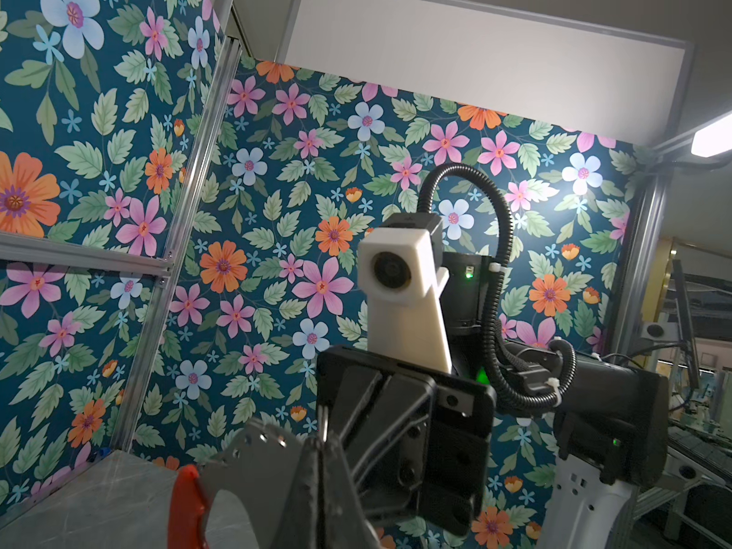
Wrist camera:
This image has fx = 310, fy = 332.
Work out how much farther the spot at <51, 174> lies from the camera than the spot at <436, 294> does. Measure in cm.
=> approx. 20.0 centimetres
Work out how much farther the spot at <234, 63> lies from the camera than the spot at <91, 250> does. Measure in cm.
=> approx. 29.8 centimetres
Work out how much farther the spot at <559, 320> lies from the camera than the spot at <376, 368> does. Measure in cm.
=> approx. 57.9 centimetres
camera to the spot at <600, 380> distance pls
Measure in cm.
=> approx. 36.0 centimetres
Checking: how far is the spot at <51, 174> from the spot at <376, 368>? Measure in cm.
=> approx. 51.8 centimetres
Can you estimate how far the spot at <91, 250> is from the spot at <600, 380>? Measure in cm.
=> approx. 69.9 centimetres
